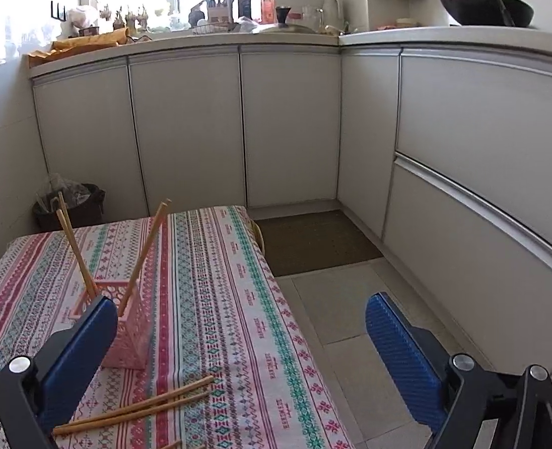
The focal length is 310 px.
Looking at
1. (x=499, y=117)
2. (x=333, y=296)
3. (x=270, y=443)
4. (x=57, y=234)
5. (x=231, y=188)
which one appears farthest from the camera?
(x=231, y=188)

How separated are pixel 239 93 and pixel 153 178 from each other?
0.459 m

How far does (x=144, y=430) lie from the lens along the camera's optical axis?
0.271 m

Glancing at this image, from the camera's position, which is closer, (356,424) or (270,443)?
(270,443)

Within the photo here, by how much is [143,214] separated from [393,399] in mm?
1096

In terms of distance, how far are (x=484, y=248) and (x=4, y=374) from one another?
2.556ft

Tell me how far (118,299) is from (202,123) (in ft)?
2.804

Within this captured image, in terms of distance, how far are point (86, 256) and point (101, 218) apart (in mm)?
493

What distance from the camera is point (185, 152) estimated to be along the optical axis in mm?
1111

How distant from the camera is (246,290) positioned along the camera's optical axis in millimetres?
508

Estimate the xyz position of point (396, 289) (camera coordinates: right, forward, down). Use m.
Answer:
(0.404, 0.965, 0.214)

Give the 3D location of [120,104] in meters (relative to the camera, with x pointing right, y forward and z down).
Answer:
(-0.554, 0.957, -0.433)

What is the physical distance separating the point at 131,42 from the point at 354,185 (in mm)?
1080

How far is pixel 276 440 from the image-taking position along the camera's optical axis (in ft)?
0.905

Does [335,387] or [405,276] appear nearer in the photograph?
[335,387]

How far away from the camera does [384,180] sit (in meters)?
0.990

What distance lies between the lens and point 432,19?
1.116 metres

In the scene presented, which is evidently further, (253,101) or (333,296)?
(253,101)

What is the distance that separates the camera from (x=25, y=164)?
0.805 meters

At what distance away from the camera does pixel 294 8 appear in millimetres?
1396

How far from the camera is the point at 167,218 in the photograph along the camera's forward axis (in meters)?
0.703

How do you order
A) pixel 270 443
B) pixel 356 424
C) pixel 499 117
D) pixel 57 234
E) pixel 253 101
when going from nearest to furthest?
pixel 270 443 < pixel 499 117 < pixel 356 424 < pixel 57 234 < pixel 253 101

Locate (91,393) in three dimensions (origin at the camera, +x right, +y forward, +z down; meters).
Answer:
(-0.228, 0.303, 0.222)
